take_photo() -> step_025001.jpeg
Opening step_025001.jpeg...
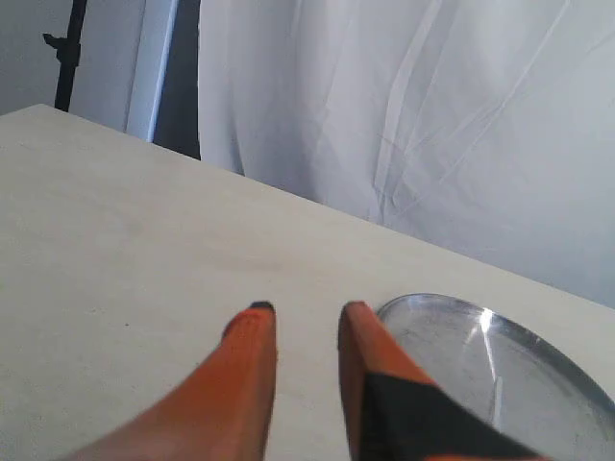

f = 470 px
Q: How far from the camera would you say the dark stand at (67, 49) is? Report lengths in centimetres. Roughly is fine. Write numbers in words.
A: Seventy-seven centimetres
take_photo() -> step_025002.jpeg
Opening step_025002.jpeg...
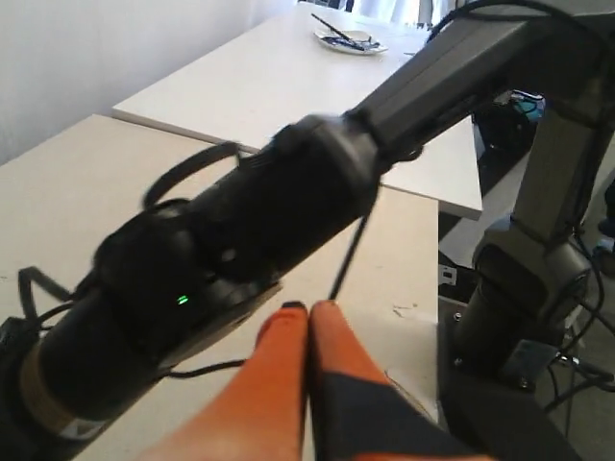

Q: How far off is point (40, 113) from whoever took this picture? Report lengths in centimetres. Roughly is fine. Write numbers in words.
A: Ninety centimetres
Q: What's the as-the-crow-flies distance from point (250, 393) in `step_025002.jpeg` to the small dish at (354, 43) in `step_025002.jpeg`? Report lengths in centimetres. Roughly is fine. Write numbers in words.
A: One hundred seventy-one centimetres
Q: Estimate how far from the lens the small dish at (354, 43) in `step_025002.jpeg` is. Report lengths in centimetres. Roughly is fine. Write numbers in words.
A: One hundred sixty-six centimetres
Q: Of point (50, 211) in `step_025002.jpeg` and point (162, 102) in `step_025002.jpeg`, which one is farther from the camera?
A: Point (162, 102) in `step_025002.jpeg`
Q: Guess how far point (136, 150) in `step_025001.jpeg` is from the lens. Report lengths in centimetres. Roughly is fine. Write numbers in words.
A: Sixty-four centimetres
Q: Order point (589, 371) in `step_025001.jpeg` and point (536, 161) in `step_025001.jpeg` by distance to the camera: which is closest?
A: Point (589, 371) in `step_025001.jpeg`
